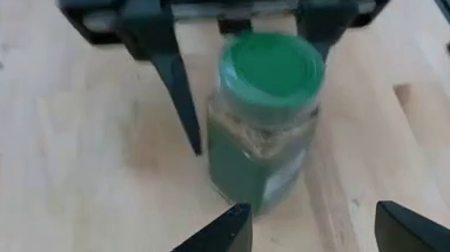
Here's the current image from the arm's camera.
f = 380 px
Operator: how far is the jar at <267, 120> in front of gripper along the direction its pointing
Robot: Estimated 5.1 cm.
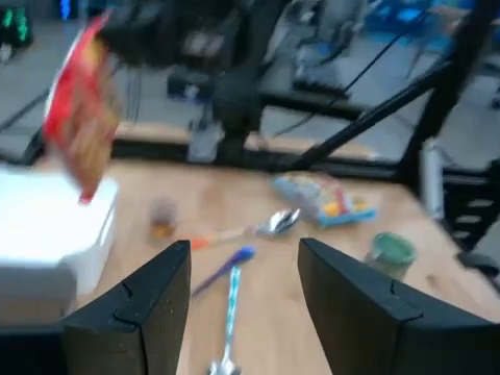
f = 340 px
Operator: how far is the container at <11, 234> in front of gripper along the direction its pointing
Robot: Estimated 30.5 cm.
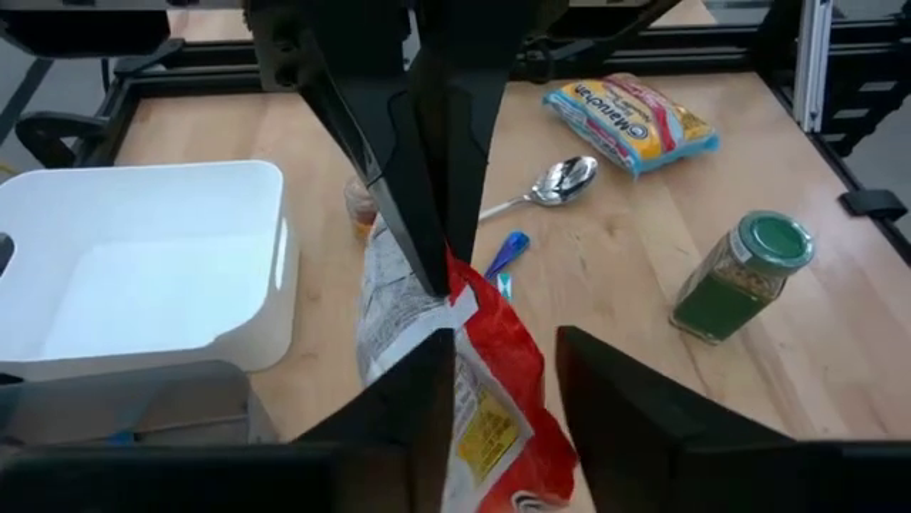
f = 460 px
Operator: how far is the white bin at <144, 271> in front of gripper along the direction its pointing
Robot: Estimated 24.8 cm.
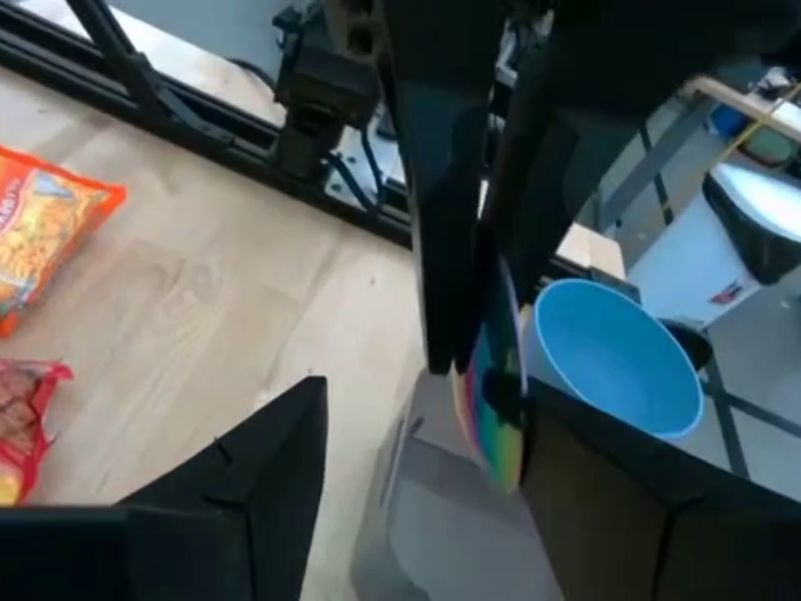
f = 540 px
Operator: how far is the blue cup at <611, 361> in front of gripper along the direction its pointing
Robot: Estimated 32.3 cm.
